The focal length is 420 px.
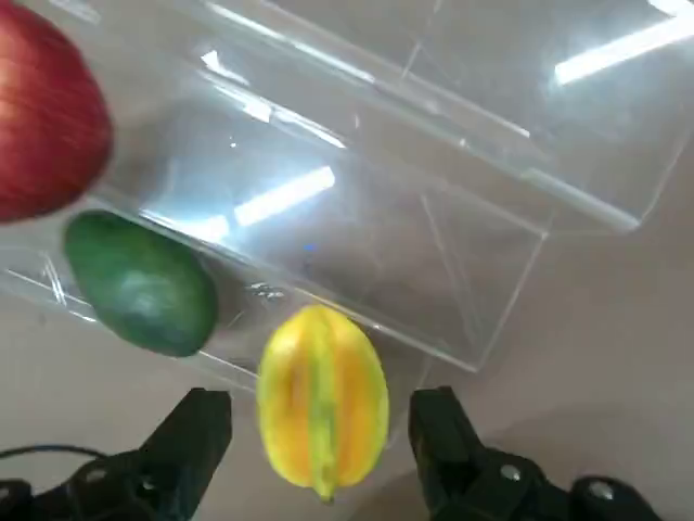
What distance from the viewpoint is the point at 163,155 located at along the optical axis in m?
0.278

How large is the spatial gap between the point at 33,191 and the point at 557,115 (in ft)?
1.000

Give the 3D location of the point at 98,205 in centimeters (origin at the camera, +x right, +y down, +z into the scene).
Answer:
(-16.9, -4.0, 27.9)

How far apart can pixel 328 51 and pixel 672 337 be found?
1.073 feet

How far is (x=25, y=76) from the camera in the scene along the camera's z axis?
128 mm

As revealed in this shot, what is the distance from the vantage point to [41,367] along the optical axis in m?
0.289

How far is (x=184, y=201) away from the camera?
282mm

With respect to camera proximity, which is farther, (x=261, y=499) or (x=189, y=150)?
(x=261, y=499)

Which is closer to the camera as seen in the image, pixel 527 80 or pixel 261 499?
pixel 527 80

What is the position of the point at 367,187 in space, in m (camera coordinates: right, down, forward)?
(0.011, -0.053, 0.288)

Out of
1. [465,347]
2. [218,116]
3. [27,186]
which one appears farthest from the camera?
[465,347]

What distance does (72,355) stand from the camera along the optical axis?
0.949 feet

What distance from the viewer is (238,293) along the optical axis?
0.954 feet

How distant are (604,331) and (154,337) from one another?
1.003 ft

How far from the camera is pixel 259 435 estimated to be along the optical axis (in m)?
0.303

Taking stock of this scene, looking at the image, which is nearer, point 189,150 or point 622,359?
point 189,150

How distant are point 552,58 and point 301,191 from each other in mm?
196

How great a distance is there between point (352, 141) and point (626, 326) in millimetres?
243

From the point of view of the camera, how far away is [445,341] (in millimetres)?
303

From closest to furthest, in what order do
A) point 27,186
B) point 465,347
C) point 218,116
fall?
1. point 27,186
2. point 218,116
3. point 465,347

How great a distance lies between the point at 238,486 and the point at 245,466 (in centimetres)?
1.7

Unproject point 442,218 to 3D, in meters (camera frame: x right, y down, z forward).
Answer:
(0.065, -0.032, 0.294)

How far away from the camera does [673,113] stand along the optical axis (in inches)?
11.66
